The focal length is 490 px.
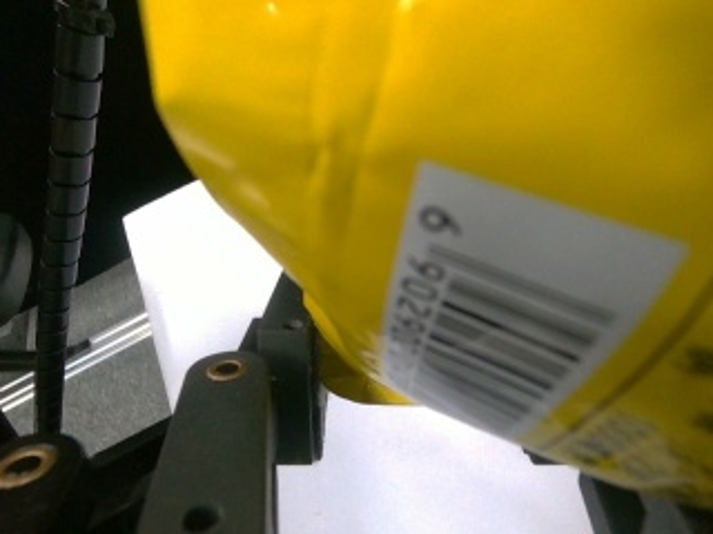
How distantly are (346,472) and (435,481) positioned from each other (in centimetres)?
3.7

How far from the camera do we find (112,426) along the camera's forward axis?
1050mm

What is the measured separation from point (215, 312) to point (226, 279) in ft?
0.081

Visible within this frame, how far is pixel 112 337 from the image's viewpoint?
3.979ft

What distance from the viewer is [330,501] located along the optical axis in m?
0.197

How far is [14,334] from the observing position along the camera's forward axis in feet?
4.207

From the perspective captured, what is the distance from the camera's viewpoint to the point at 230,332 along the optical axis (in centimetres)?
26.8

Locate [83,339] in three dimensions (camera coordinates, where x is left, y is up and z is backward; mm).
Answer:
(685, -182, -1229)

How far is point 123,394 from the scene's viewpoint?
43.16 inches

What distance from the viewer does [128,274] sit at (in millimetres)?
1344

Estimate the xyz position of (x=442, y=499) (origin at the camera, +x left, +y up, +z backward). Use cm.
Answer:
(-3.3, -9.0, -18.7)

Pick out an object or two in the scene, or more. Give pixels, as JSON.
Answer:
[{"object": "pouch", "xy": [520, 190]}]

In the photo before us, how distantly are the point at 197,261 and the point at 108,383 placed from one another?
38.45 inches

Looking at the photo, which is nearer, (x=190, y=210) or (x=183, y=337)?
(x=183, y=337)

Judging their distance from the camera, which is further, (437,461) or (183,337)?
(183,337)

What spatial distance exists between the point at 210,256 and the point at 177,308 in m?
0.041

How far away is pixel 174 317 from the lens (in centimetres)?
28.5
